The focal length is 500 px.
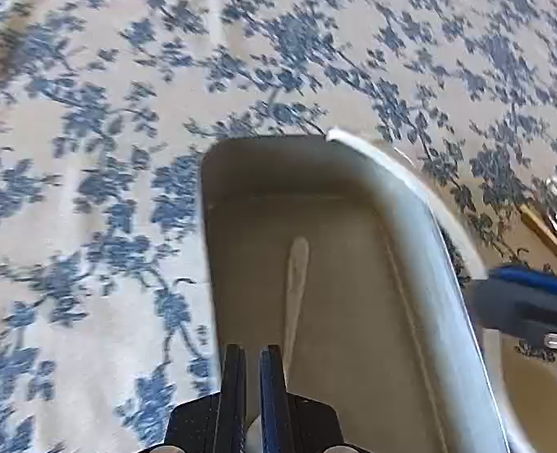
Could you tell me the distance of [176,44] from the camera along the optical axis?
1.287ft

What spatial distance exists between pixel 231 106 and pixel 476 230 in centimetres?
19.6

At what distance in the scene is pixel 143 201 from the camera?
0.297m

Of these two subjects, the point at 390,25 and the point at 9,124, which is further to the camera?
the point at 390,25

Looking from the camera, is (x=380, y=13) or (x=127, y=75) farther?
(x=380, y=13)

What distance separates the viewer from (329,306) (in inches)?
10.91

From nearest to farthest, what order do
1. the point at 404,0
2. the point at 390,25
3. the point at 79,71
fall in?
the point at 79,71 → the point at 390,25 → the point at 404,0

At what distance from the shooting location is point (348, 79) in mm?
399

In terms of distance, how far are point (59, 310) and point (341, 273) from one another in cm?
16.1

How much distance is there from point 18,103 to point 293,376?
27.4 centimetres

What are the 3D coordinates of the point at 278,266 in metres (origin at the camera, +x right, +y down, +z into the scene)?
(0.000, 0.023, 0.285)

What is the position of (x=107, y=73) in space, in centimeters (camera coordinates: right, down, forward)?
(-13.0, -11.8, 35.4)

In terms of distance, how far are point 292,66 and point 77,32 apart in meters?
0.189

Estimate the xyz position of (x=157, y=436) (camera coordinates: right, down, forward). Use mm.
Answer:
(-57, 101, 221)

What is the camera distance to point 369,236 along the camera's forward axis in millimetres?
309

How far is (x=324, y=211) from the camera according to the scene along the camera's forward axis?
0.312 m

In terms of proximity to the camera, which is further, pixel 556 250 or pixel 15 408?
pixel 556 250

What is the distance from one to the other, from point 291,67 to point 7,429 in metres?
0.327

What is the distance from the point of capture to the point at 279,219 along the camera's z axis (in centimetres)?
30.3

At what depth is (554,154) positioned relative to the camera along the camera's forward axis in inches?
15.78

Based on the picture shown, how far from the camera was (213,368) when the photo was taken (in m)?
0.242

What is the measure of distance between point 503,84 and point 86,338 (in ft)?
1.411

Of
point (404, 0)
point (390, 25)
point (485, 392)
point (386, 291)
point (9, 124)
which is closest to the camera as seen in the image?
point (485, 392)
